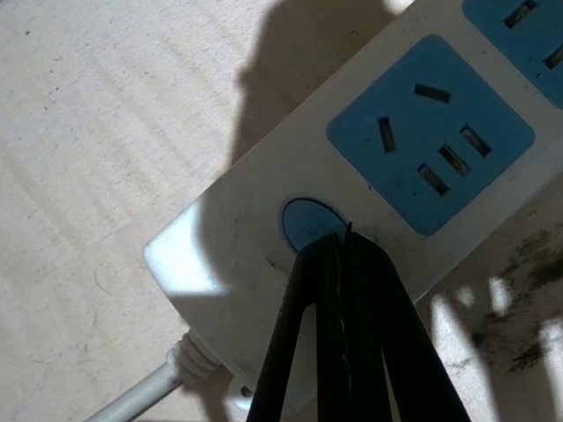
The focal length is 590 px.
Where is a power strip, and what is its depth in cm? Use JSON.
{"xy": [542, 36], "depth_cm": 14.3}
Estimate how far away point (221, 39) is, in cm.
19.3
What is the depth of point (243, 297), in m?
0.144
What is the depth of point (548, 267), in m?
0.181
